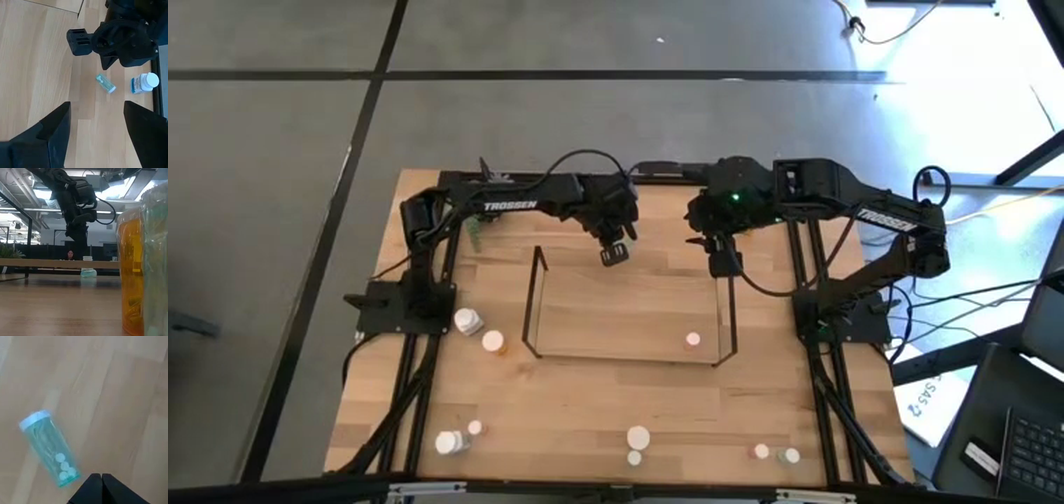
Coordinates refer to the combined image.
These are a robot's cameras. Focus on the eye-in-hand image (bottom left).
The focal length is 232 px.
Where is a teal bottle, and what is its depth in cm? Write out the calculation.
Location: (51, 448)
Endpoints: (31, 414), (70, 482)
Size in the image = √((70 - 31)² + (482 - 414)²) = 78 px
Actual size ≈ 6.6 cm
Distance = focal length · actual size / size in the image = 232 · 6.6 / 78 = 19.6 cm
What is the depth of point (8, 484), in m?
0.202
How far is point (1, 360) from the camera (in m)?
0.211
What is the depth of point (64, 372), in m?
0.211
